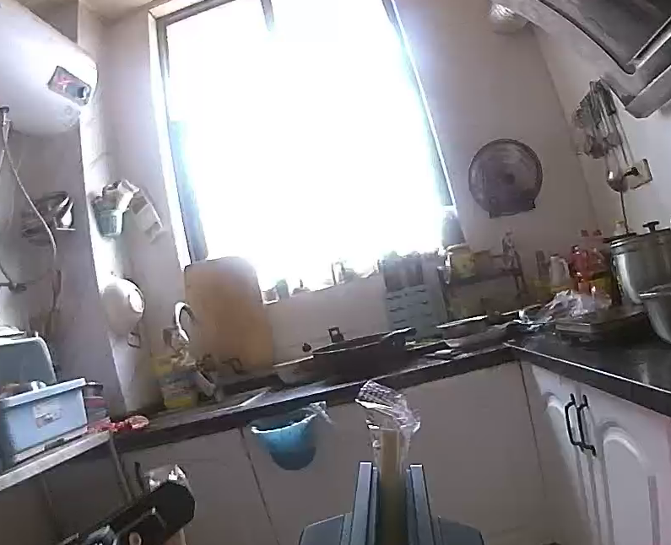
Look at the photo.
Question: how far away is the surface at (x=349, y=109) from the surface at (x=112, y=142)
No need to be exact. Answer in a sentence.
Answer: They're about 1.1 meters apart.

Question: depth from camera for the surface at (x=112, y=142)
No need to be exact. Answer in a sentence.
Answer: The surface at (x=112, y=142) sits about 2.1 meters away.

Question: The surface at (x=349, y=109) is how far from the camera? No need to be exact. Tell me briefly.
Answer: Close to 2.2 meters.

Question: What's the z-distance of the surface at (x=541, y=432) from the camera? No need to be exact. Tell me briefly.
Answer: Looks like 1.3 meters.

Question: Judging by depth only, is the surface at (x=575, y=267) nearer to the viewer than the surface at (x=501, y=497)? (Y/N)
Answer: N.

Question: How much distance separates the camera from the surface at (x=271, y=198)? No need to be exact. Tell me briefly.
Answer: Estimated at 2.2 meters.

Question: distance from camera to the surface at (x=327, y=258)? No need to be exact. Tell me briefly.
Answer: Roughly 2.1 meters.

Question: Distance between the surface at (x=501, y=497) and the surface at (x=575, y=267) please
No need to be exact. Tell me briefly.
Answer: About 0.8 meters.

